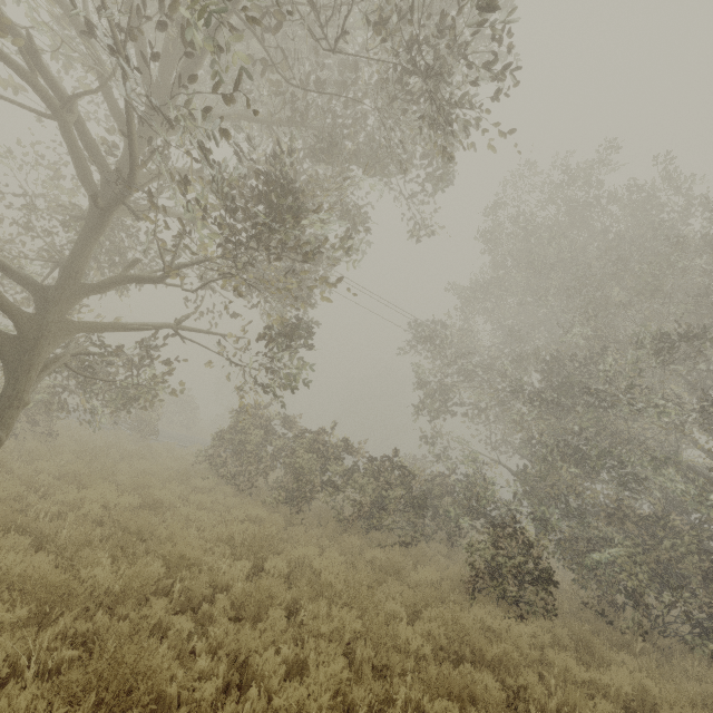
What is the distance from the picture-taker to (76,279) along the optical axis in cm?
689

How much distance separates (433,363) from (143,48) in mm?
13593

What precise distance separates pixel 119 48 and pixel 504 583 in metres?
11.8

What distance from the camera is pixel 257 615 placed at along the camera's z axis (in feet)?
17.9

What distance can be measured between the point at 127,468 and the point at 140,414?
785 cm

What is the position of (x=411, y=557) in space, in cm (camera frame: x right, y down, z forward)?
(160, 583, 1033)

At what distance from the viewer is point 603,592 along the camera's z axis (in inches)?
392

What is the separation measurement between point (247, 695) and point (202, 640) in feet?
4.77

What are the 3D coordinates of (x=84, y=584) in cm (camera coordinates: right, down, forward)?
(-355, 297, 464)

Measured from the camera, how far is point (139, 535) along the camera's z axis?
686 centimetres

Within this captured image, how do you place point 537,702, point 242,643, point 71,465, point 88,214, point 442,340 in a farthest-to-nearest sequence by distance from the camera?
point 442,340
point 71,465
point 88,214
point 537,702
point 242,643

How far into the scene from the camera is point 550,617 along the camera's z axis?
8.11 metres

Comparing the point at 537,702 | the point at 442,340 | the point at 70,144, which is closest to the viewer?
the point at 537,702

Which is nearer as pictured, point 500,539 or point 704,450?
point 500,539

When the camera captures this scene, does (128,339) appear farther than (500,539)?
Yes

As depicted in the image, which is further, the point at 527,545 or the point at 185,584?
the point at 527,545

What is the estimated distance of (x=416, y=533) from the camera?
11742 millimetres

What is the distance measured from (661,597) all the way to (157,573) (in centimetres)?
1126

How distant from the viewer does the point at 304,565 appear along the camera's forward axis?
757 centimetres

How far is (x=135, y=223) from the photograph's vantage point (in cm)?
1116

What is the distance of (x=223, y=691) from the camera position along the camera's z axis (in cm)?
402
